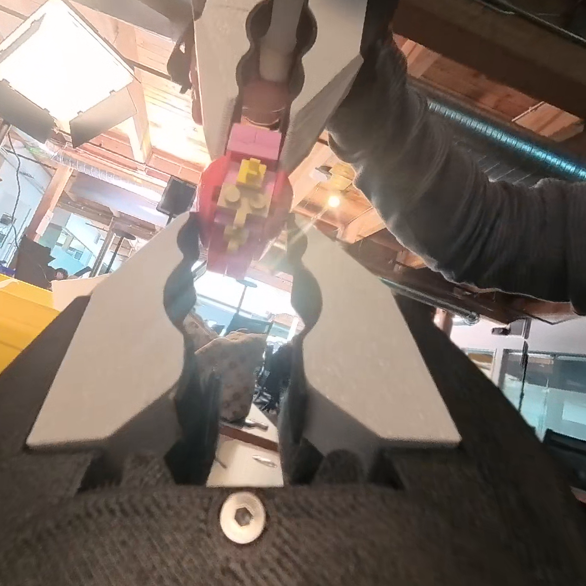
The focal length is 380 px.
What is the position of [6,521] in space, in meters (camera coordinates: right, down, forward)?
(-0.040, 0.031, 0.052)

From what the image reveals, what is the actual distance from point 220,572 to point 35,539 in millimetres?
24

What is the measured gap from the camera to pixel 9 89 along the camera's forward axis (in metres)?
0.775

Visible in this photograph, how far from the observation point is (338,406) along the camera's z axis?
72mm

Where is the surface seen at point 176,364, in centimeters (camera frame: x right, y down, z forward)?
(-2.4, 1.4, 7.5)

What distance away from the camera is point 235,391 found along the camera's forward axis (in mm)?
681

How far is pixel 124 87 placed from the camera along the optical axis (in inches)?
31.84

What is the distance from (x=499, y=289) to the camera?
1.326 feet

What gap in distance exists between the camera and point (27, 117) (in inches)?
32.53

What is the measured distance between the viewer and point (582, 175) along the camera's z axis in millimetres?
2848

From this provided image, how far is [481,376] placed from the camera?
8.1 cm

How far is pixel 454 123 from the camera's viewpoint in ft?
8.624

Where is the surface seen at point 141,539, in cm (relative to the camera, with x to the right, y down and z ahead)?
(-2.0, 3.1, 4.9)
